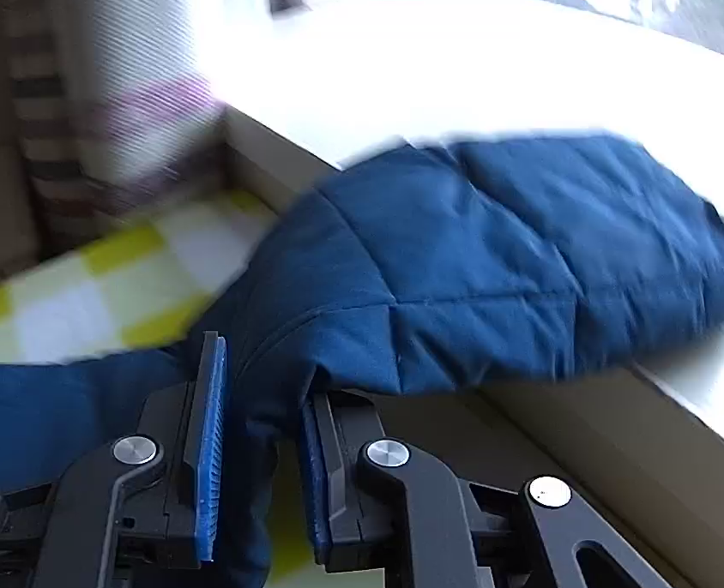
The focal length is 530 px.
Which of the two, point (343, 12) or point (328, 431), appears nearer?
point (328, 431)

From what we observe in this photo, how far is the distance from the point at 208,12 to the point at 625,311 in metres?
0.281

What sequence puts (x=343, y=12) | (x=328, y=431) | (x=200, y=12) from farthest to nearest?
(x=343, y=12)
(x=200, y=12)
(x=328, y=431)

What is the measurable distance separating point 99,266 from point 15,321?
0.068m

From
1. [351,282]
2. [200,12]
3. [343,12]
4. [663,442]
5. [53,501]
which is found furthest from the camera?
[343,12]

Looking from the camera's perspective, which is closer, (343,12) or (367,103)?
(367,103)

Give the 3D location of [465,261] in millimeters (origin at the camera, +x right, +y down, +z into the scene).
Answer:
(27, -8, 134)

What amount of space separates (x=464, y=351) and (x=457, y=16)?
1.573 ft

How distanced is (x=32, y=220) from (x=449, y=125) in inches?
24.19

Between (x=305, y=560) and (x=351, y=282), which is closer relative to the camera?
(x=351, y=282)

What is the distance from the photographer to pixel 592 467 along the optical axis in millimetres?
195

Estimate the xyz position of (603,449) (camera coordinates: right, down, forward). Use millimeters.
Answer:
(97, 62, 186)

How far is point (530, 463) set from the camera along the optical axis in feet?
0.690

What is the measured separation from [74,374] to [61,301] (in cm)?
10.6

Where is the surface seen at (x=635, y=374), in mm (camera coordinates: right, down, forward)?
(95, 30, 163)

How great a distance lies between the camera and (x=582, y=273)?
5.53 inches

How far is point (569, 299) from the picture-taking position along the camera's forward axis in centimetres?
13.5

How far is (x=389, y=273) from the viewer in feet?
0.417

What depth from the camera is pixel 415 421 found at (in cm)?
22.7

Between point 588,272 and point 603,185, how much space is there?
4.7 cm

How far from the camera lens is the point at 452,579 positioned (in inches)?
2.33

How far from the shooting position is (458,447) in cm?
21.6

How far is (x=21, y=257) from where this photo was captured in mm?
571
